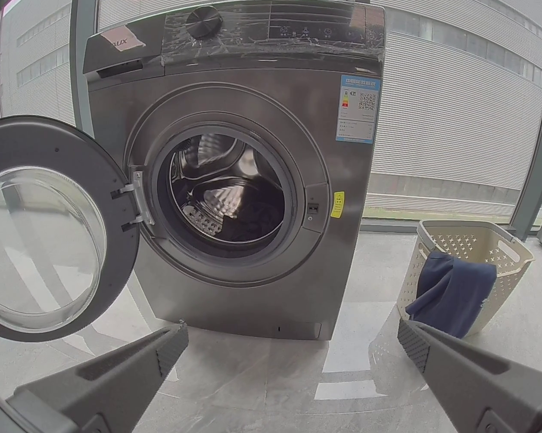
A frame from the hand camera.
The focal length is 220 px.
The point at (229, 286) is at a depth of 55.6 centimeters.
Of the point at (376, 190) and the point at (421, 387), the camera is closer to the point at (421, 387).
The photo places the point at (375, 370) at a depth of 53.6 centimeters.
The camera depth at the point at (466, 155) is 103.4 centimeters.
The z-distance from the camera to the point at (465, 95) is 88.3 centimeters.
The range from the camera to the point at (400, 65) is 88.6 centimeters.
